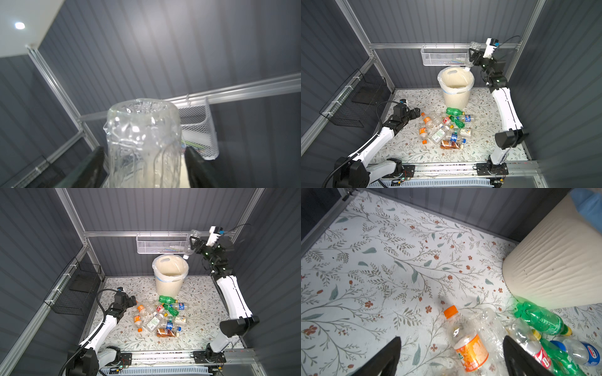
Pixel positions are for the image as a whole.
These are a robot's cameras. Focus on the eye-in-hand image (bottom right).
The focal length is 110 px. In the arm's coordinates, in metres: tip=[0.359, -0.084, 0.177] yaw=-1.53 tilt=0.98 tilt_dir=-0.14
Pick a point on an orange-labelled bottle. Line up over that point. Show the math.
Orange-labelled bottle: pixel (470, 350)
Where the gripper would land: (430, 342)
Gap right in the picture ≈ 0.068 m
Gap up in the picture ≈ -0.013 m
Picture right, in the arm's axes = (cos(yaw), sin(yaw)) = (cos(-1.53), sin(-1.53)) = (0.041, -0.999)
Picture up, in the arm's axes = (-sin(yaw), cos(yaw)) = (0.999, 0.041)
Move = gap right · picture right + gap up · picture up = 0.068 · (0.041, -0.999) + (-0.013) · (0.999, 0.041) = (-0.010, -0.068) m
Goal = tip + move = (0.359, -0.084) + (-0.010, -0.068) = (0.349, -0.152) m
Length of the move = √((-0.010)² + (-0.068)²) = 0.069 m
Lined up already (within 0.02 m)? 0.069 ≥ 0.02, so no
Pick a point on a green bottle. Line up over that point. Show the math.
Green bottle: pixel (540, 318)
Where the gripper would land: (430, 342)
Gap right in the picture ≈ 0.271 m
Gap up in the picture ≈ 0.050 m
Picture right, in the arm's axes = (cos(yaw), sin(yaw)) = (cos(-1.53), sin(-1.53)) = (0.041, -0.999)
Picture up, in the arm's axes = (-sin(yaw), cos(yaw)) = (0.999, 0.041)
Move = gap right · picture right + gap up · picture up = 0.271 · (0.041, -0.999) + 0.050 · (0.999, 0.041) = (0.061, -0.269) m
Goal = tip + move = (0.359, -0.084) + (0.061, -0.269) = (0.420, -0.353) m
Length of the move = √(0.061² + (-0.269)²) = 0.276 m
Lined up already (within 0.02 m)? 0.276 ≥ 0.02, so no
